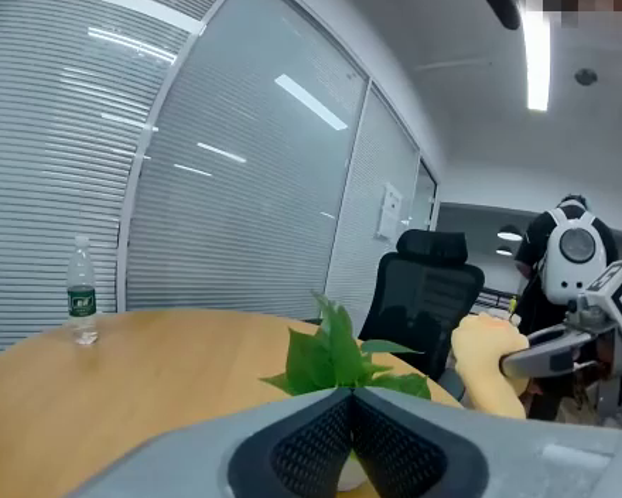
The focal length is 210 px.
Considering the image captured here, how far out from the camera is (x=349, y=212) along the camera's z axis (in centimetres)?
152.8

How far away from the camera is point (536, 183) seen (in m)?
1.958

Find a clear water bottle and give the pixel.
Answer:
(82, 296)

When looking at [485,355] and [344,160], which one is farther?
[344,160]

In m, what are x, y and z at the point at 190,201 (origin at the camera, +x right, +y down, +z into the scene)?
(-0.487, -0.198, 0.841)

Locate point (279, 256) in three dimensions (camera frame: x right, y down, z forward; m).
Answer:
(-0.173, 0.040, 1.172)

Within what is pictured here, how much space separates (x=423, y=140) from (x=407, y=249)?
2.046 m

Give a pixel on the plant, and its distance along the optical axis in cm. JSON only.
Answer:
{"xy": [339, 358], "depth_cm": 18.3}

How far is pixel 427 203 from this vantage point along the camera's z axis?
2.799m

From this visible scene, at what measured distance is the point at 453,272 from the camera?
0.805 m

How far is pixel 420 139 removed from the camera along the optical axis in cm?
222.8

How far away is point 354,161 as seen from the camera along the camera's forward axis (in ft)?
4.872

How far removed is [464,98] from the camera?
7.174ft

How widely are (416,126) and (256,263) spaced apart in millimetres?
2293

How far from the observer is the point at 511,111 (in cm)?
194.1

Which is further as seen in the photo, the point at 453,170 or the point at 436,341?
the point at 453,170

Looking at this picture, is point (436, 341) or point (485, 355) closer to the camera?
point (485, 355)

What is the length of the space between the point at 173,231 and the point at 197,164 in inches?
10.93

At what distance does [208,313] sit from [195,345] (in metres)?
0.241
